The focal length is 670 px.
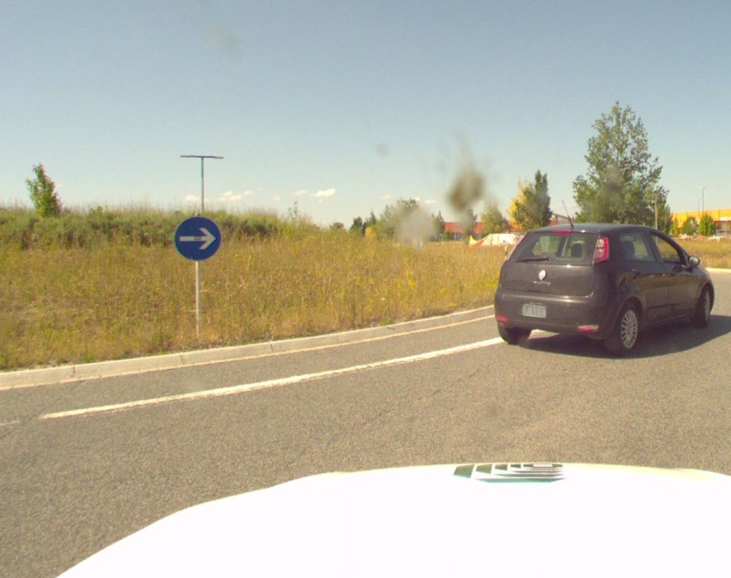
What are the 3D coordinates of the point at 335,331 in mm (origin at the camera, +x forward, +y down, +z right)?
(9242, 531, -307)

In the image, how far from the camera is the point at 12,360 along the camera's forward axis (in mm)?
8078

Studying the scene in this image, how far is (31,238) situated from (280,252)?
4.55 metres

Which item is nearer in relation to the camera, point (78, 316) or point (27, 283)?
point (78, 316)

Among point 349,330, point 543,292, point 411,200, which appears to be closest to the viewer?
point 543,292

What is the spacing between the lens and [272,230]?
18196mm

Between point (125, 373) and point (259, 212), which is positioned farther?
point (259, 212)

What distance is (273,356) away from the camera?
801 cm

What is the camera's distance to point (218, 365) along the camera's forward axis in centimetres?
755

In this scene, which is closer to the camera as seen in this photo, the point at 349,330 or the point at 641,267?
the point at 641,267

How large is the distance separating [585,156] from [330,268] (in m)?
40.1

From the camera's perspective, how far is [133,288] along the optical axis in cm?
1106

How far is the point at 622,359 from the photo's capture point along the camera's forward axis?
702cm

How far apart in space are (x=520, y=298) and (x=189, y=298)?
19.4 ft

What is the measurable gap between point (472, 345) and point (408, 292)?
10.5 ft

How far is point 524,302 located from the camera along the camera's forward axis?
7.11m

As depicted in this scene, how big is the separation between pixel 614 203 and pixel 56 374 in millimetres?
44176

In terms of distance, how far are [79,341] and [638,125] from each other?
45.4 meters

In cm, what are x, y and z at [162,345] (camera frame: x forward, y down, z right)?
(871, 61, -228)

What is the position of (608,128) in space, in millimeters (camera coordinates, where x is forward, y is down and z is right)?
(45567, -11417, 17765)

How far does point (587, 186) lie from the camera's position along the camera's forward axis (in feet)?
151

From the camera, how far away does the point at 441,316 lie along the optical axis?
10.2 meters

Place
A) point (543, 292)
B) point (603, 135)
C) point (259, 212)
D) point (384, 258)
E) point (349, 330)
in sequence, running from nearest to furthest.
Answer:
point (543, 292) < point (349, 330) < point (384, 258) < point (259, 212) < point (603, 135)
